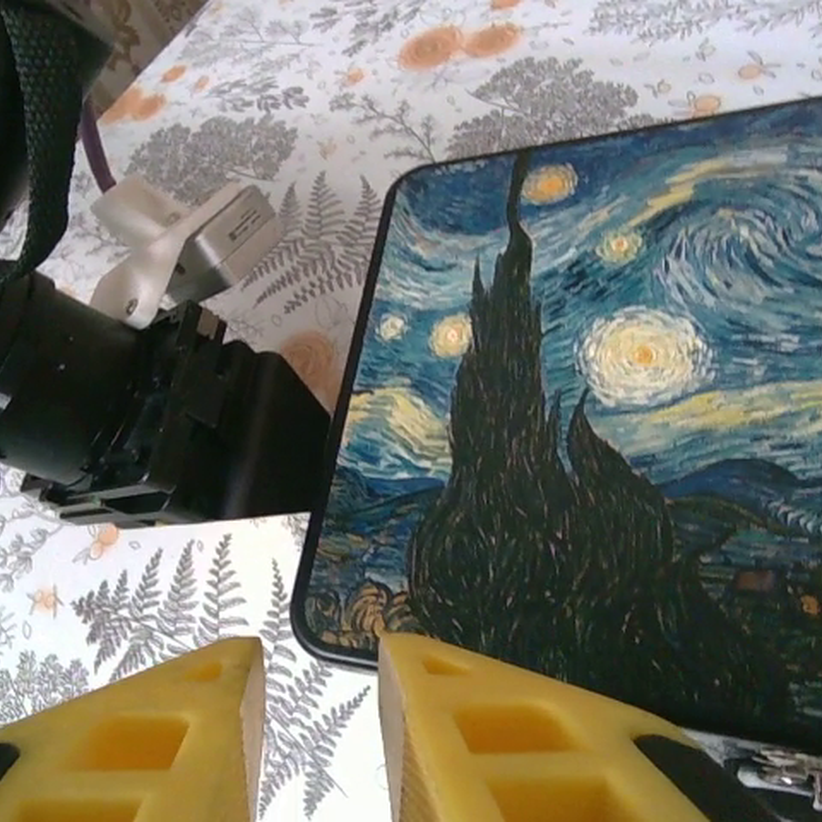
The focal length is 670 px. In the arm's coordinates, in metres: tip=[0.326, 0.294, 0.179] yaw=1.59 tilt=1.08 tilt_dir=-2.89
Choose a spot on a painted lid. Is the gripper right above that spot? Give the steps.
Painted lid: pixel (617, 394)
Spot straight below the gripper: (457, 737)
Error right in the image ≈ 0.054 m
Error up in the image ≈ 0.076 m
Image right, in the arm's axes = (cos(yaw), sin(yaw)) = (cos(1.59), sin(1.59)) = (-0.019, 1.000)
Image up, in the arm's axes = (-sin(yaw), cos(yaw)) = (-1.000, -0.019)
Move = error right × image right + error up × image up = 0.054 × (-0.019, 1.000) + 0.076 × (-1.000, -0.019) = (-0.077, 0.053) m
Target = tip + move = (0.326, 0.294) + (-0.077, 0.053) = (0.249, 0.347) m
Length of the move = √((-0.077)² + 0.053²) = 0.093 m
Lined up (within 0.02 m)? 0.093 ≥ 0.02, so no
